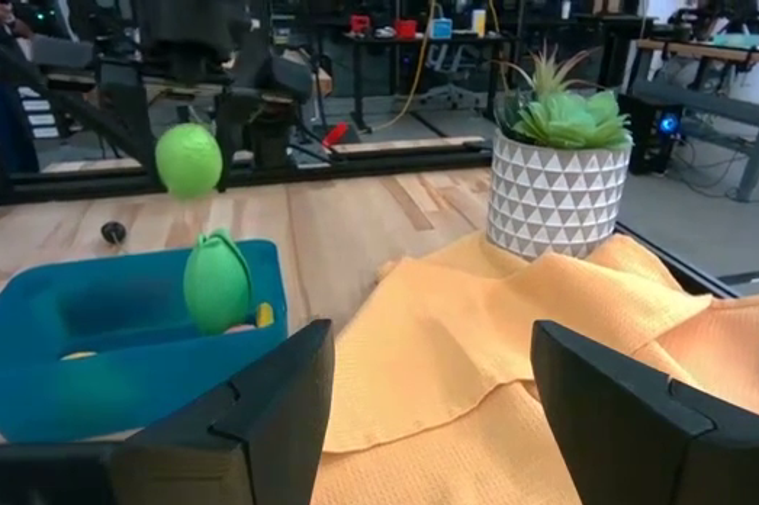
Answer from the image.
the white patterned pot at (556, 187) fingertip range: 35.4 cm
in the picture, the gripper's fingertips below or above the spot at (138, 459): Above
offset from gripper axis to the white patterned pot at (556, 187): 12.9 cm to the right and 3.3 cm down
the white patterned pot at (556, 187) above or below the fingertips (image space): Above
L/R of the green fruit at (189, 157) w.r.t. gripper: Left
